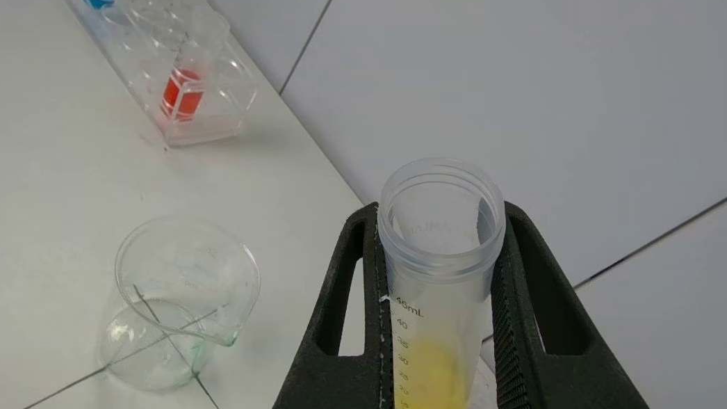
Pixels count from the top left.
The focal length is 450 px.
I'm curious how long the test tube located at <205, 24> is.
10.0 cm
